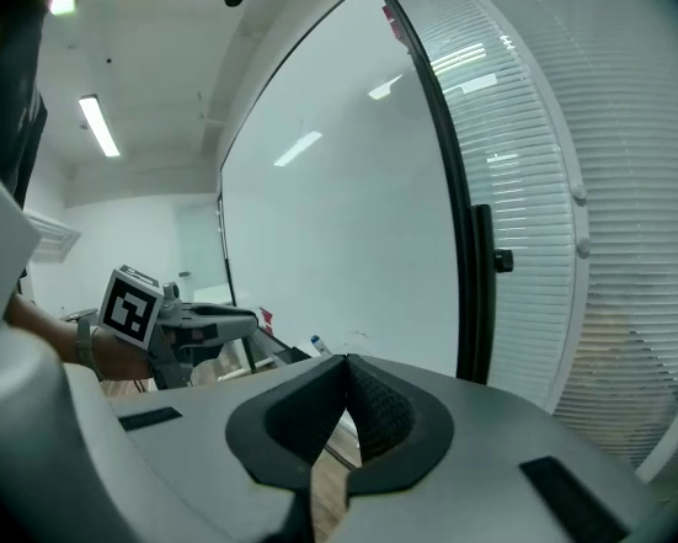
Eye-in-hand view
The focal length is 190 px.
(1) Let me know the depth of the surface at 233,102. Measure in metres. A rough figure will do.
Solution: 1.89 m
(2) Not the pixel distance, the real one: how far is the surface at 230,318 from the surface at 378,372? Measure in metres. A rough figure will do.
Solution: 0.22 m
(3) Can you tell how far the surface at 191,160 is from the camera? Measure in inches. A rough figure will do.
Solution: 109 in
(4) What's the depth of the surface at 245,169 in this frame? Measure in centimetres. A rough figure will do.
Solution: 64 cm
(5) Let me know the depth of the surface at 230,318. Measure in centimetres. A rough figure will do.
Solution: 23 cm
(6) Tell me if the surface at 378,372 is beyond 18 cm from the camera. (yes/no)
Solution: no
